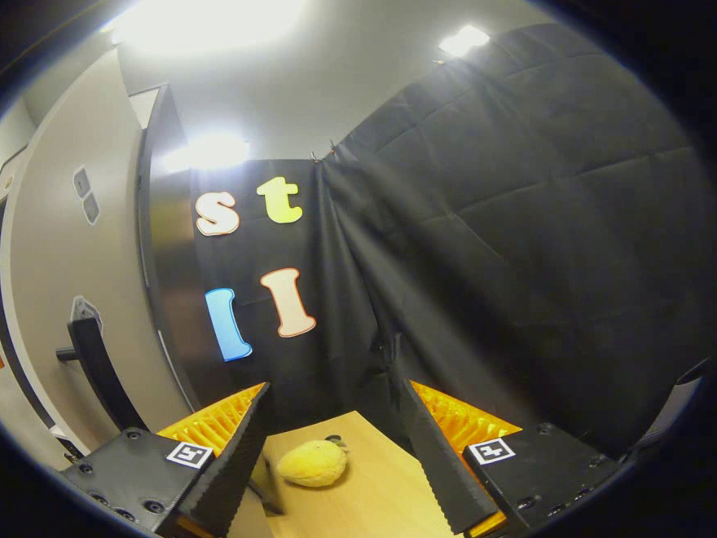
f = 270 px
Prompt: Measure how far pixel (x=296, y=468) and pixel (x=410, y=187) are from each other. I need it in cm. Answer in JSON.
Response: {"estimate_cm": 101}

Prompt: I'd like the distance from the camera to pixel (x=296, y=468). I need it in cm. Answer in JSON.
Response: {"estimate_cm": 43}

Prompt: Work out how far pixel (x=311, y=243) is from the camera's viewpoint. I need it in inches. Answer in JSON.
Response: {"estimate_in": 47}

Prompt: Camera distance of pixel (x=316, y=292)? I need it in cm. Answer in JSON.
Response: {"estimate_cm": 113}

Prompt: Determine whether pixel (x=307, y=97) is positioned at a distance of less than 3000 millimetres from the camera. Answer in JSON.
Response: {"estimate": true}

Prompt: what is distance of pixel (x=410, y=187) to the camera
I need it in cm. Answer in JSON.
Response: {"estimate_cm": 85}

